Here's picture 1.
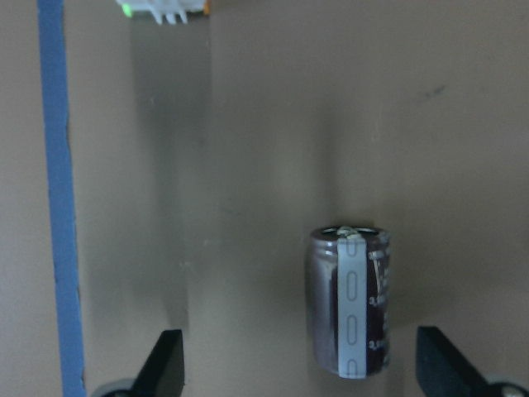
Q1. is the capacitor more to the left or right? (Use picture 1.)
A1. right

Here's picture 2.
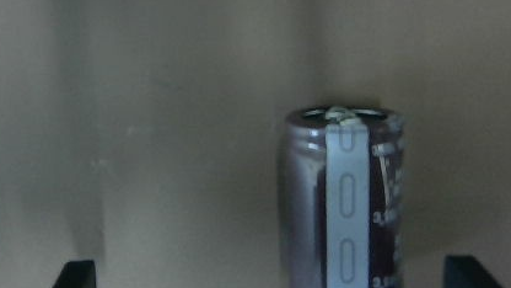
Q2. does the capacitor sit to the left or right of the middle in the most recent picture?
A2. right

